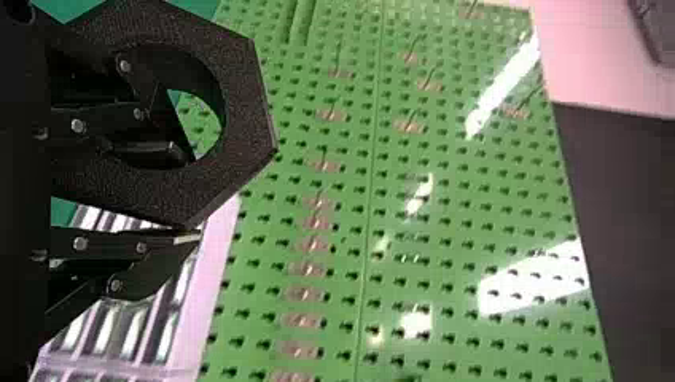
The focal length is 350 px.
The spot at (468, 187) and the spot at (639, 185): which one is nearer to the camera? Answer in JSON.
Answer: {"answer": "spot at (468, 187)"}
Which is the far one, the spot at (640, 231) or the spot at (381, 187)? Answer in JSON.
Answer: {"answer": "spot at (640, 231)"}
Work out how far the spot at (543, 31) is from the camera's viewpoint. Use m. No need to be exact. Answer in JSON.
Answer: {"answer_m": 1.3}
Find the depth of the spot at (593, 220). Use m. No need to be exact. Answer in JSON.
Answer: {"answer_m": 1.2}
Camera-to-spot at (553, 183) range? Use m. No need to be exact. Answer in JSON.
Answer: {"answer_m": 0.8}
